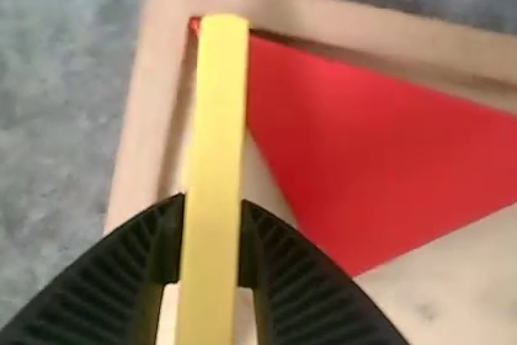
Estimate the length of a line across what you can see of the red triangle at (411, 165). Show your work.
Actual size ≈ 4.1 cm
Endpoints: (382, 263), (435, 89)
Size in pixels = sqrt((435 - 382)^2 + (263 - 89)^2) = 182 px
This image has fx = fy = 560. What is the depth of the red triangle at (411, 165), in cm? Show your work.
Distance = focal length * actual size / size in pixels = 560 * 4.1 / 182 = 12.6 cm
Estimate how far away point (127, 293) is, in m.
0.094
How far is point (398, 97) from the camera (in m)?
0.123
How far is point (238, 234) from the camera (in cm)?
10.8
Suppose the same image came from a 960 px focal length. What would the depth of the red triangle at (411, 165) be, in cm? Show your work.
Distance = focal length * actual size / size in pixels = 960 * 4.1 / 182 = 21.6 cm
